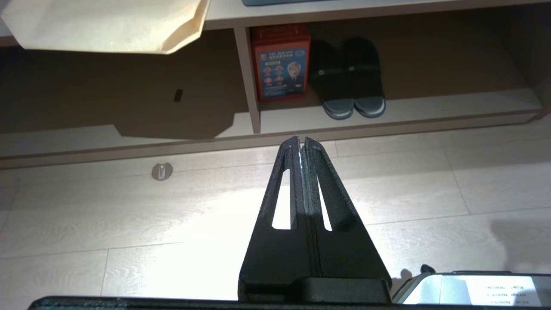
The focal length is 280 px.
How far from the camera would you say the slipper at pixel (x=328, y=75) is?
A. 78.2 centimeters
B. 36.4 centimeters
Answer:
A
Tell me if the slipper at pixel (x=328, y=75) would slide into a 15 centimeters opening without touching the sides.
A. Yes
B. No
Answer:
A
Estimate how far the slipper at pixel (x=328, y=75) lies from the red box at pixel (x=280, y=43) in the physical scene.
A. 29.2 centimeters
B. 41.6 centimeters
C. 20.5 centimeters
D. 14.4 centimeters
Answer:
C
